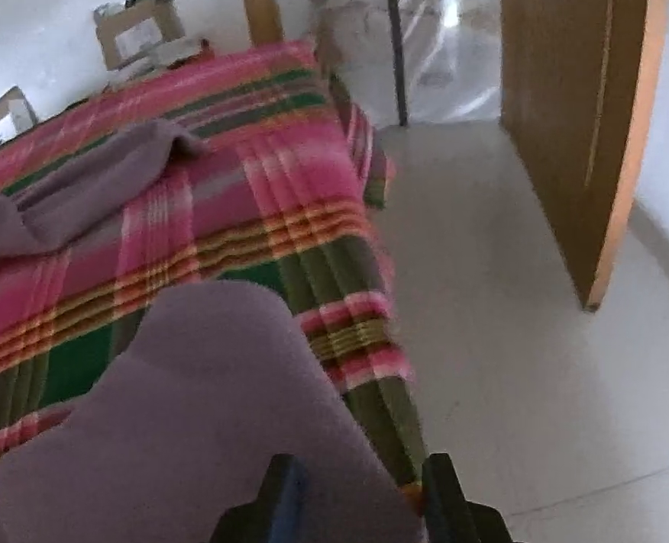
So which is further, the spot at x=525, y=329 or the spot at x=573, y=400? the spot at x=525, y=329
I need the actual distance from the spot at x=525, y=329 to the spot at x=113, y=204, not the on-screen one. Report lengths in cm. 95.8 centimetres
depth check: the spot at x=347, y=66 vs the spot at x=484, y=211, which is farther the spot at x=347, y=66
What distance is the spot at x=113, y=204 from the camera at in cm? 26.8 centimetres
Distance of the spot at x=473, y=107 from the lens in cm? 177.5 centimetres
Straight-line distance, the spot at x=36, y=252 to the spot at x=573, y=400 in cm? 95.2 centimetres
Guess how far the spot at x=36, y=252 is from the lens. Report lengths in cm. 24.7 centimetres
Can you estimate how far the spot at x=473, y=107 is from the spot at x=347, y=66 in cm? 53.2 centimetres
